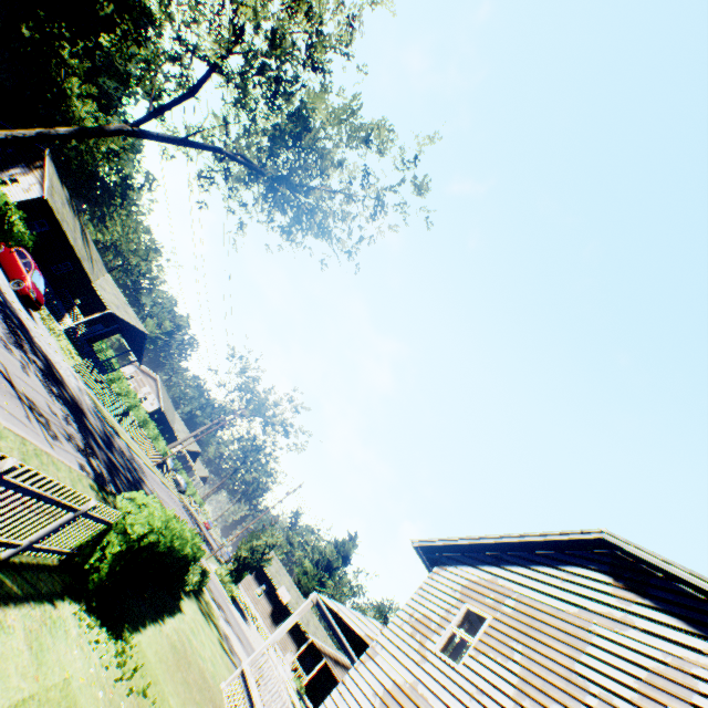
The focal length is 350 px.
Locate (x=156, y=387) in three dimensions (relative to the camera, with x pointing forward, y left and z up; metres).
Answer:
(61.50, 34.31, -5.86)

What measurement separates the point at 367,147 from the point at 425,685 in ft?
74.6

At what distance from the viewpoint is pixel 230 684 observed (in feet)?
42.9

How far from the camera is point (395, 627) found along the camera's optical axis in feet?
36.3

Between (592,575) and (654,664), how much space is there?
7.66ft

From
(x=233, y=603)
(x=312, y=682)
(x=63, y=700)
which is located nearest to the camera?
(x=63, y=700)

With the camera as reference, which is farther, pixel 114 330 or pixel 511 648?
pixel 114 330

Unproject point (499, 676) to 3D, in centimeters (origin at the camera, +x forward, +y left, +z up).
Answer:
(811, -333, -739)

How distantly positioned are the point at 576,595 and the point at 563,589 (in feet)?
1.24

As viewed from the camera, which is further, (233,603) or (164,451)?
(164,451)

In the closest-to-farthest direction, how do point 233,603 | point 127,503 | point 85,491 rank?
point 127,503, point 85,491, point 233,603

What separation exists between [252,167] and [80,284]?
28297 mm

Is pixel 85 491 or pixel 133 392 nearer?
pixel 85 491

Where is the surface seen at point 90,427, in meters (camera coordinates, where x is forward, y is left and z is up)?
(18.47, 13.76, -3.84)

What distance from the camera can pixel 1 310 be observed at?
14984 mm

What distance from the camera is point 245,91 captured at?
65.6 ft

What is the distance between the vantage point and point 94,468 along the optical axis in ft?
47.0

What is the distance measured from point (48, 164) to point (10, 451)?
35.5 m

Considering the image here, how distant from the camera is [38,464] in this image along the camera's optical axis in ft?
28.3

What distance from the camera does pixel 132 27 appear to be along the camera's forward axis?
56.6ft

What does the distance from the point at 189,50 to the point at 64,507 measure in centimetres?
2149

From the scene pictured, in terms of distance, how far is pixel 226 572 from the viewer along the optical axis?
1415 inches

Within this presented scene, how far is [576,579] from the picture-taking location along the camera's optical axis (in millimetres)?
9219
